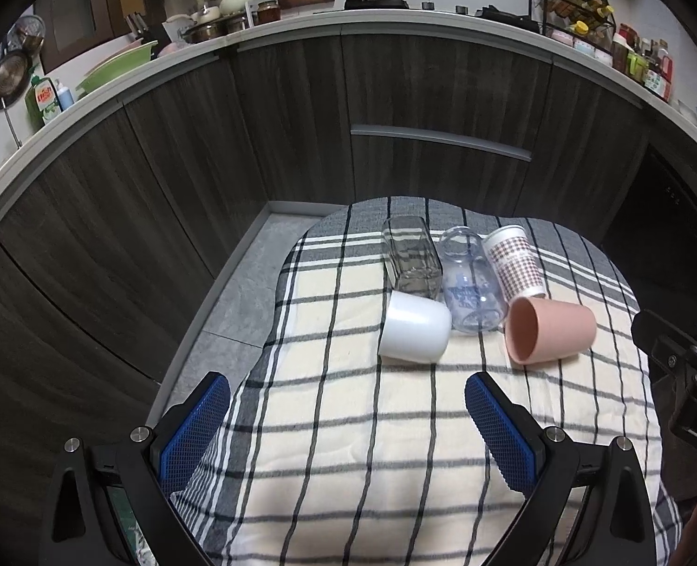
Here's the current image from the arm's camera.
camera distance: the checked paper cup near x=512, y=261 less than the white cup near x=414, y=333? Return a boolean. false
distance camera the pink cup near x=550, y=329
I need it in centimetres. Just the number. 23.3
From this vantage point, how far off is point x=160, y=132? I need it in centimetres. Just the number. 53.1
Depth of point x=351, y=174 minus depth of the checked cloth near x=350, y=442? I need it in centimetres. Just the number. 71.8
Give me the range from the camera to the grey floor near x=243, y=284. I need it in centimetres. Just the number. 100.8
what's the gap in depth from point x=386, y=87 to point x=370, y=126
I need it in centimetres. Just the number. 11.9
